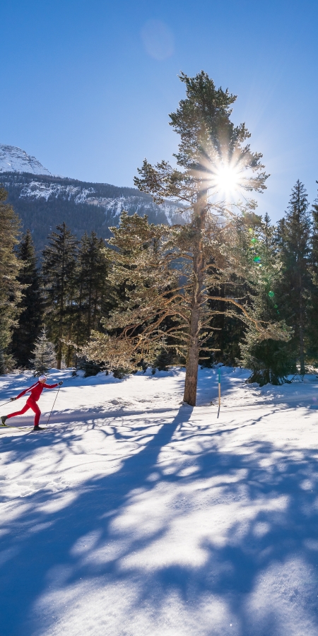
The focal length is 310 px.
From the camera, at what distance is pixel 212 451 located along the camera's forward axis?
16.7ft

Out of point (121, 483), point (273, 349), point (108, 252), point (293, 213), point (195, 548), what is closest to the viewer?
point (195, 548)

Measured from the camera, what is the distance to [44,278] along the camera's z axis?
35719 mm

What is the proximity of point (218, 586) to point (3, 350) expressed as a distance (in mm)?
25085

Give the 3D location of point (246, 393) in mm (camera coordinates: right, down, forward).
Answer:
(4491, 3842, 16078)

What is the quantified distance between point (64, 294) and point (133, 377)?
15.9 metres

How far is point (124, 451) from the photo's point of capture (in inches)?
240

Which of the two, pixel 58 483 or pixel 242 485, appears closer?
pixel 242 485

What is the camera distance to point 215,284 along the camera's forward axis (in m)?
12.3

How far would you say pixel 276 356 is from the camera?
17.4m

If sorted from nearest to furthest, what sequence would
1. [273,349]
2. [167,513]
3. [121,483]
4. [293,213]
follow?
1. [167,513]
2. [121,483]
3. [273,349]
4. [293,213]

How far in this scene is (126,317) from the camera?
11.0 m

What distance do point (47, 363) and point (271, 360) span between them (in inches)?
577

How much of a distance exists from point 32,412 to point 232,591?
1088 cm

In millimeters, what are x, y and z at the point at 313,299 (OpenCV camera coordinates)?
(10227, -1193, 20859)

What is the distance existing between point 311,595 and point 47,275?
36774mm

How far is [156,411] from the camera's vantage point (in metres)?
12.1

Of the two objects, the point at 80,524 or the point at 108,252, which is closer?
the point at 80,524

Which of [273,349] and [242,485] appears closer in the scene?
[242,485]

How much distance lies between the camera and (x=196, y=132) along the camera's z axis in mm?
12086

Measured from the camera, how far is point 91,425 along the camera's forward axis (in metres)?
9.37

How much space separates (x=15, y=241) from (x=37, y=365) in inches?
338

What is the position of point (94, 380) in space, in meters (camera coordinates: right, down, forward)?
(-4.21, 4.07, 20.48)
